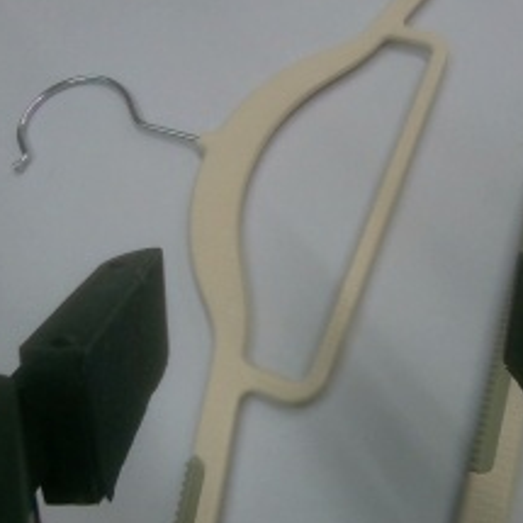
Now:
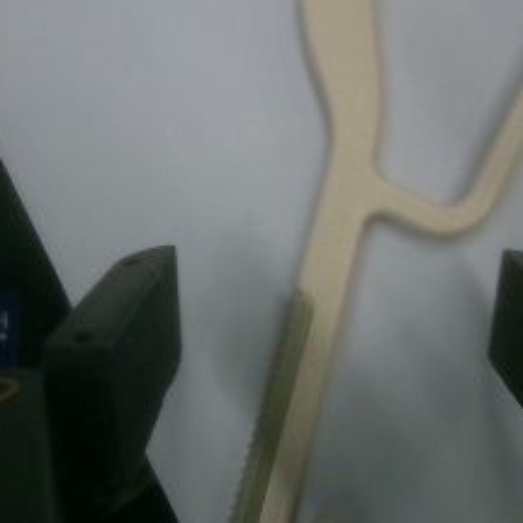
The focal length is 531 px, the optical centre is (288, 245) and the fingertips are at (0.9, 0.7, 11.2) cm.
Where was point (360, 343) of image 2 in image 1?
[242, 493]
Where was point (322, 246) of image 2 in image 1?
[209, 422]
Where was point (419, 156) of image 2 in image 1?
[276, 346]
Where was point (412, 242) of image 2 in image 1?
[275, 410]
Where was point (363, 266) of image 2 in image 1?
[241, 433]
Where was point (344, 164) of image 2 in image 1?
[223, 359]
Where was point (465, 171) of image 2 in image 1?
[308, 354]
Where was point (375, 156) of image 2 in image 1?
[245, 351]
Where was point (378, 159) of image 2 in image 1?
[247, 352]
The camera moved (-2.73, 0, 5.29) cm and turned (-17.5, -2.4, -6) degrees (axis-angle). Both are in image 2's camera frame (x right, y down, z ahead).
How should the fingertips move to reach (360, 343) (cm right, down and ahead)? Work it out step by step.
Same point in image 1: (242, 493)
Lens distortion: small
Without the rotation = (242, 493) rotated by (17.5, 2.4, 6) degrees = (252, 311)
Disparity in x = 252 - 360 = -108 px
Pixels from centre = 252 - 288 = -36 px
Depth = (focal length * move right - pixels from centre * move ahead) / disparity = (531 * (-2.73) - (-36) * 5.29) / (-108) = (-1449.63 - (-190.44)) / (-108) = -1259.19 / (-108) = 11.7 cm
Right of the camera = (x - centre x) * depth / focal length = (360 - 288) * 11.7 / 531 = 1.6 cm
Down from the camera = (y - centre y) * depth / focal length = (343 - 245) * 11.7 / 531 = 2.2 cm
Offset = (right, down, depth) - fingertips = (1.6, 2.2, 11.7) - (0.9, 0.7, 11.2) = (0.7, 1.5, 0.5) cm
Between the fingers? maybe
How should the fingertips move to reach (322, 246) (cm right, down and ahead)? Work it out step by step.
Same point in image 1: (209, 422)
Lens distortion: small
Without the rotation = (209, 422) rotated by (17.5, 2.4, 6) degrees = (226, 246)
Disparity in x = 226 - 322 = -96 px
Pixels from centre = 226 - 288 = -62 px
Depth = (focal length * move right - pixels from centre * move ahead) / disparity = (531 * (-2.73) - (-62) * 5.29) / (-96) = (-1449.63 - (-327.98)) / (-96) = -1121.65 / (-96) = 11.7 cm
Right of the camera = (x - centre x) * depth / focal length = (322 - 288) * 11.7 / 531 = 0.7 cm
Down from the camera = (y - centre y) * depth / focal length = (246 - 245) * 11.7 / 531 = 0.0 cm
Offset = (right, down, depth) - fingertips = (0.7, 0.0, 11.7) - (0.9, 0.7, 11.2) = (-0.2, -0.7, 0.5) cm
Between the fingers? maybe
